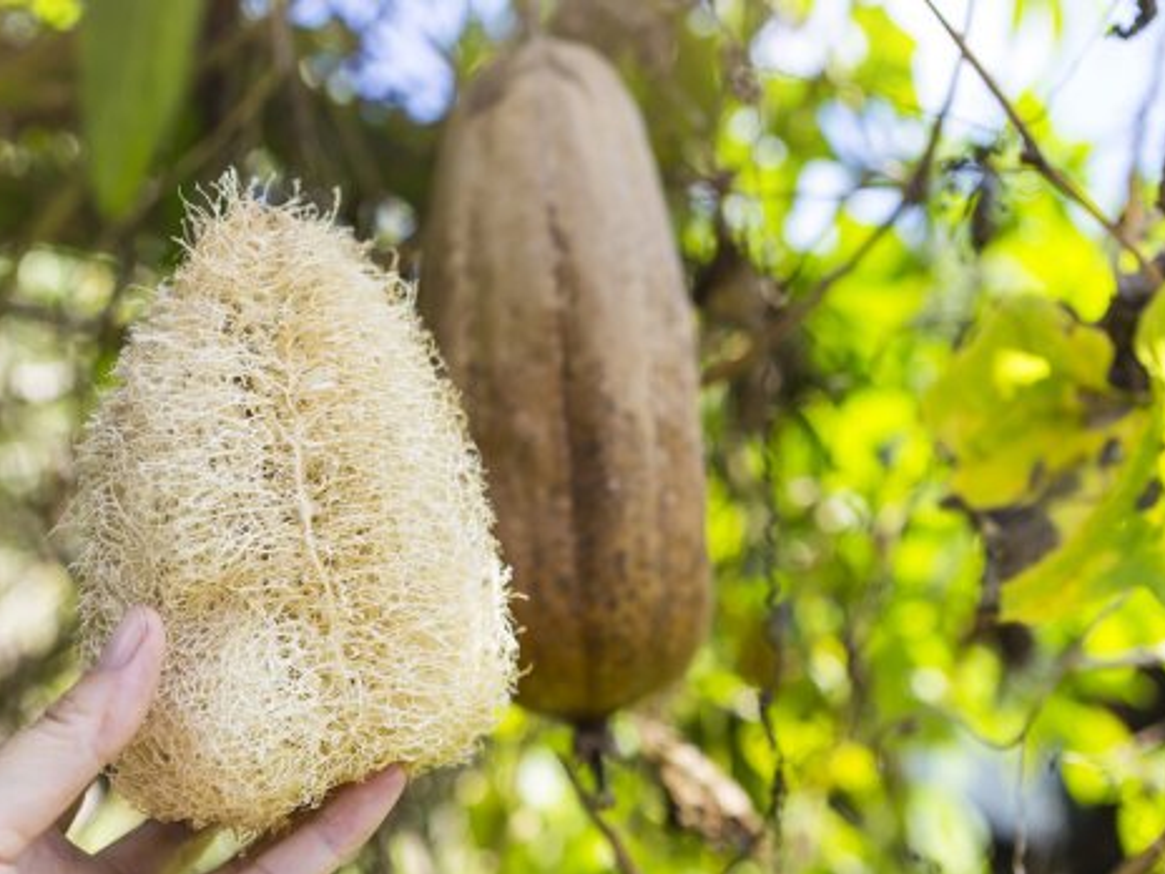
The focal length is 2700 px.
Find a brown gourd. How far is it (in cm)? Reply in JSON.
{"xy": [576, 375], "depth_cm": 92.5}
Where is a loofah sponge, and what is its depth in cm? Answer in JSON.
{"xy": [287, 526], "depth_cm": 75.8}
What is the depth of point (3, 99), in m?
1.223
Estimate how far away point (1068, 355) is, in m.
0.919
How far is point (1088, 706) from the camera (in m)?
1.270
